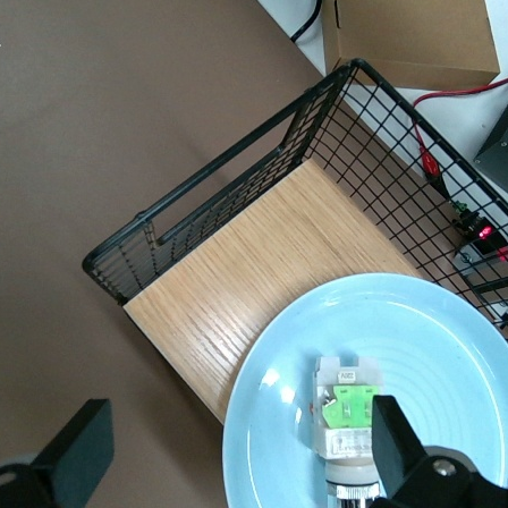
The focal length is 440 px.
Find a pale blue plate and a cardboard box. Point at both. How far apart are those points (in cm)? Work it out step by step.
Pale blue plate: at (456, 378), depth ≈ 26.6 cm
Cardboard box: at (423, 34), depth ≈ 50.2 cm
Gap in the image plane ≈ 32.7 cm
Depth gap = 50.2 - 26.6 = 23.6 cm
Straight-line distance = √(gap in the image plane² + depth gap²) = √(32.7² + 23.6²) = 40.3 cm
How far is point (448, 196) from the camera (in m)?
0.480
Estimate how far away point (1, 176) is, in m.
0.408
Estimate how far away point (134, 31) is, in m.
0.476
